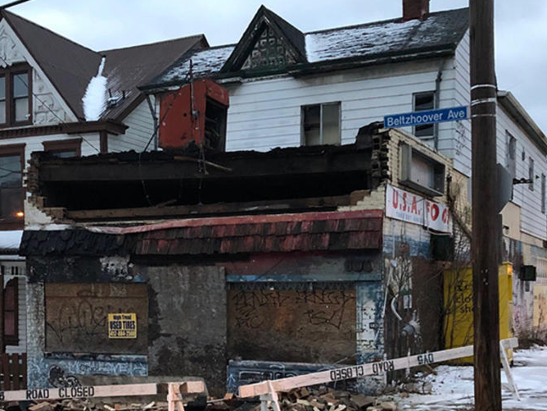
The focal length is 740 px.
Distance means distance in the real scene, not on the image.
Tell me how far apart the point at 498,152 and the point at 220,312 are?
430 inches

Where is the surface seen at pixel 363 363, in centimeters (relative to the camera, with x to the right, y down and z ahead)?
(134, 235, 1115)

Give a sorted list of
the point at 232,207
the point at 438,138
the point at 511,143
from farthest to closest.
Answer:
the point at 511,143 → the point at 438,138 → the point at 232,207

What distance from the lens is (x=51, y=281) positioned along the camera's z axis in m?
13.1

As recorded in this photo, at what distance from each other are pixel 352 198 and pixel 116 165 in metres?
4.53

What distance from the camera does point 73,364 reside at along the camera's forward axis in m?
12.9

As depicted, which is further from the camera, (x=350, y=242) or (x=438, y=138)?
(x=438, y=138)

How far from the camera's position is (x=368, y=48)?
1838 cm

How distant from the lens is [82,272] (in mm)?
12897

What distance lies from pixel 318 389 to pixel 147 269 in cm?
351

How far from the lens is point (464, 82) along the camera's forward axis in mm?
17975

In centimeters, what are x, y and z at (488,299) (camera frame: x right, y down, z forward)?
(229, 101, 814)

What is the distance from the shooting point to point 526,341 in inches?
774

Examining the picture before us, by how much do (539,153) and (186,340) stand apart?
17419 millimetres

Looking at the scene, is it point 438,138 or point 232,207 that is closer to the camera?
point 232,207

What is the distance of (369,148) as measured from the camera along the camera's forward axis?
11640mm

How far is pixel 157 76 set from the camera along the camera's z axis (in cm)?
2094

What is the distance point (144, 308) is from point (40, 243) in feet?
7.82

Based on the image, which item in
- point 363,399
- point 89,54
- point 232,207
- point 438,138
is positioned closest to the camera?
point 363,399

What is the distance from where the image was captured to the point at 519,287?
21.8 meters

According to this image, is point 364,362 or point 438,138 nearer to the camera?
point 364,362

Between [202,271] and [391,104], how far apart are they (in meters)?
7.77

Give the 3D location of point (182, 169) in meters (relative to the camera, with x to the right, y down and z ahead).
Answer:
(-1.62, -0.64, 12.93)
